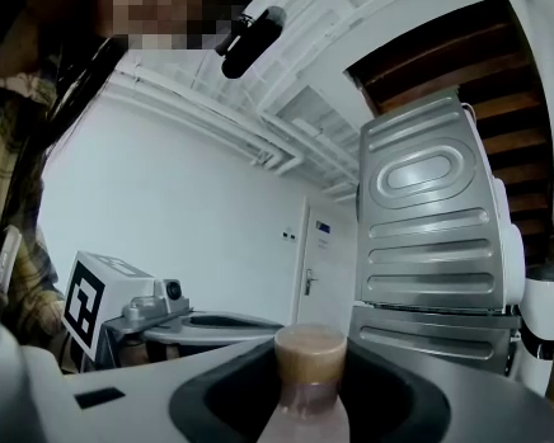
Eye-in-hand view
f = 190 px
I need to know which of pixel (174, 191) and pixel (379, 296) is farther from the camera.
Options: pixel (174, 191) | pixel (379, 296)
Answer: pixel (174, 191)
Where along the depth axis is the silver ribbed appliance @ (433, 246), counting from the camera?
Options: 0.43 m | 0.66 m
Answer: 0.43 m
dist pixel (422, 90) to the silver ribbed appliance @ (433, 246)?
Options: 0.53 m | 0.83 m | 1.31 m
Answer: 1.31 m
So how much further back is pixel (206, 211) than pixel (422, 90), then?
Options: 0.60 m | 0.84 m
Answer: 0.84 m
